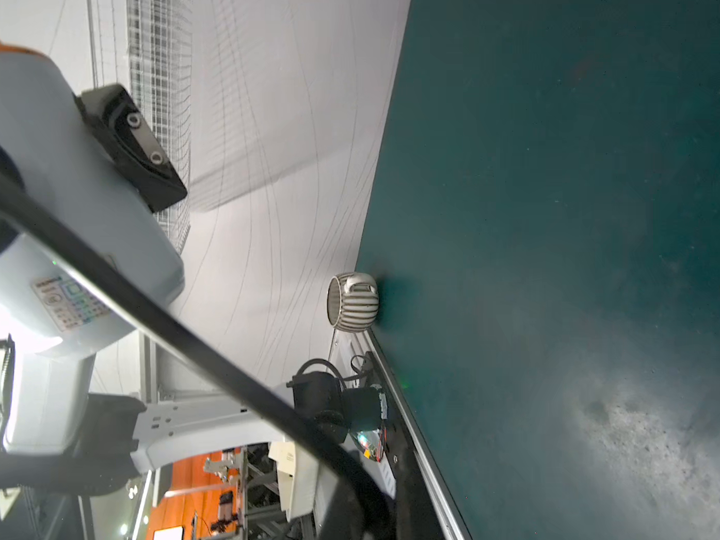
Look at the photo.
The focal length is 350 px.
- So how far away from us is the point at (648, 259) in this picture in cm? Round it. Just the number.
= 22
- Which of the two, the point at (413, 227) or the point at (655, 227), is further from the camera?
= point at (413, 227)
- In three-dimensional space, how far apart are the point at (543, 6) and the point at (413, 227) in cm? Round it. Just the number.
= 28
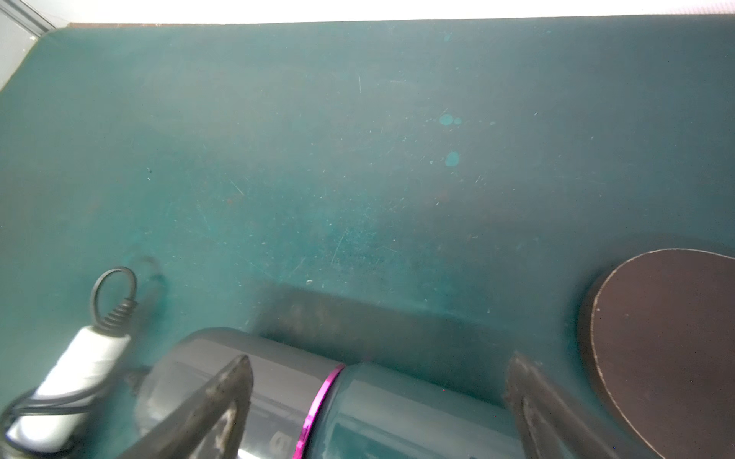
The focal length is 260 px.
- So how far away from us is the grey hair dryer at pixel (278, 381) in this picture in cm? Round it. Just the number.
= 15
- Which of the two, the point at (585, 206) or the point at (371, 88), is further from the camera?
= point at (371, 88)
- In three-dimensional space, how far apart are the point at (585, 206) and the grey hair dryer at pixel (278, 381) in cm? Round it. Just the number.
= 26
